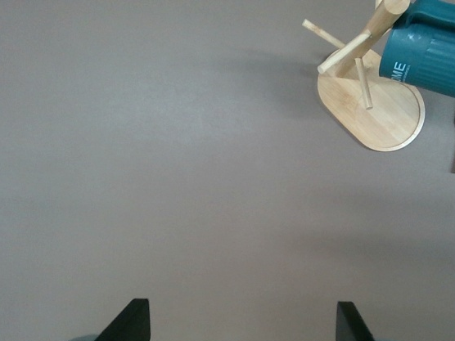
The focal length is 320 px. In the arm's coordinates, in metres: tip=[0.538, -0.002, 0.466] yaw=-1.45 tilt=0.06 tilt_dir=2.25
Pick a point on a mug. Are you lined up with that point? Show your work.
Mug: at (439, 42)
Spot straight below the gripper: (271, 202)
Offset right in the image ≈ 0.183 m
Offset up in the image ≈ 0.197 m
Image right, in the arm's axes = (cos(yaw), sin(yaw)) = (cos(-1.45), sin(-1.45)) = (0.121, -0.993)
Image up, in the arm's axes = (-sin(yaw), cos(yaw)) = (0.993, 0.121)
Move = offset right · image right + offset up · image up = 0.183 · (0.121, -0.993) + 0.197 · (0.993, 0.121) = (0.218, -0.158) m
Target = tip + move = (0.538, -0.002) + (0.218, -0.158) = (0.756, -0.160) m
Length of the move = √(0.218² + (-0.158)²) = 0.269 m
Lined up (within 0.02 m)? 0.269 ≥ 0.02, so no
